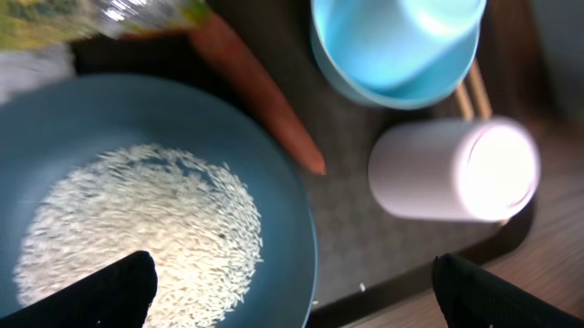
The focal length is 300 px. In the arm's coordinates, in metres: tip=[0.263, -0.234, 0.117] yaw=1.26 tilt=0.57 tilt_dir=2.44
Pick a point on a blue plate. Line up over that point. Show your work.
Blue plate: pixel (96, 114)
Spot straight below the gripper: (253, 222)
Offset right in the picture ≈ -0.097 m
Offset up in the picture ≈ 0.067 m
Picture right, in the arm's axes = (cos(yaw), sin(yaw)) = (cos(1.26), sin(1.26)) = (0.306, 0.952)
Picture up, in the arm's axes = (-sin(yaw), cos(yaw)) = (-0.952, 0.306)
Move = offset right × picture right + offset up × picture up = -0.097 × (0.306, 0.952) + 0.067 × (-0.952, 0.306) = (-0.093, -0.072) m
Target = tip + move = (0.263, -0.234) + (-0.093, -0.072) = (0.170, -0.306) m
Length of the move = √((-0.093)² + (-0.072)²) = 0.118 m
Lined up before moving (within 0.02 m)? 0.118 ≥ 0.02, so no
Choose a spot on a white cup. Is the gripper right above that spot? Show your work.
White cup: pixel (454, 168)
Spot straight below the gripper: (253, 222)
Offset right in the picture ≈ 0.096 m
Offset up in the picture ≈ 0.037 m
Picture right, in the arm's axes = (cos(yaw), sin(yaw)) = (cos(1.26), sin(1.26)) = (0.306, 0.952)
Picture up, in the arm's axes = (-sin(yaw), cos(yaw)) = (-0.952, 0.306)
Move = offset right × picture right + offset up × picture up = 0.096 × (0.306, 0.952) + 0.037 × (-0.952, 0.306) = (-0.006, 0.103) m
Target = tip + move = (0.263, -0.234) + (-0.006, 0.103) = (0.257, -0.131) m
Length of the move = √((-0.006)² + 0.103²) = 0.103 m
Lined up (within 0.02 m)? 0.103 ≥ 0.02, so no
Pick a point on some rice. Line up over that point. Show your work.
Rice: pixel (161, 203)
Spot straight below the gripper: (253, 222)
Offset right in the picture ≈ -0.062 m
Offset up in the picture ≈ 0.014 m
Picture right, in the arm's axes = (cos(yaw), sin(yaw)) = (cos(1.26), sin(1.26)) = (0.306, 0.952)
Picture up, in the arm's axes = (-sin(yaw), cos(yaw)) = (-0.952, 0.306)
Move = offset right × picture right + offset up × picture up = -0.062 × (0.306, 0.952) + 0.014 × (-0.952, 0.306) = (-0.032, -0.055) m
Target = tip + move = (0.263, -0.234) + (-0.032, -0.055) = (0.231, -0.289) m
Length of the move = √((-0.032)² + (-0.055)²) = 0.064 m
Lined up before moving (within 0.02 m)? 0.064 ≥ 0.02, so no
